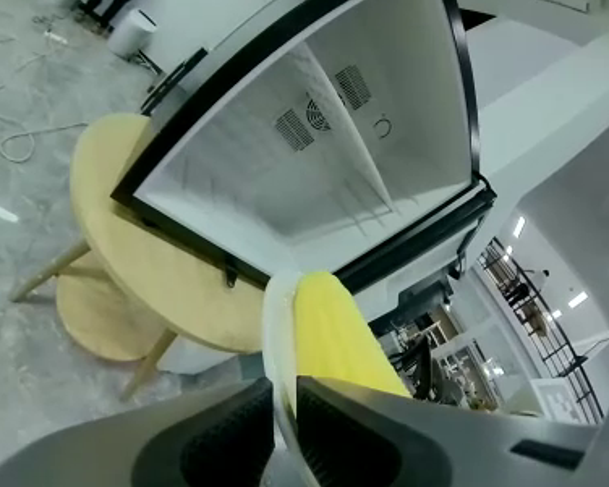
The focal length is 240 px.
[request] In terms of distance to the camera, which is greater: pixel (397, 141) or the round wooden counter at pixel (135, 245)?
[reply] pixel (397, 141)
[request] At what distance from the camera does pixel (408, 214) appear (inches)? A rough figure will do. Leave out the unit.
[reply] 19
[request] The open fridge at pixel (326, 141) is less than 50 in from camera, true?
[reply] yes
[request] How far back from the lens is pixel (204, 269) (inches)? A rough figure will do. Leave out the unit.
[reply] 15
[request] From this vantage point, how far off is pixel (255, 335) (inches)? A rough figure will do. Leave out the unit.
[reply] 15
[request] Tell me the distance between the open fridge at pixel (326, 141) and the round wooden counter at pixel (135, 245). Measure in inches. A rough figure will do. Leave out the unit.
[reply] 17
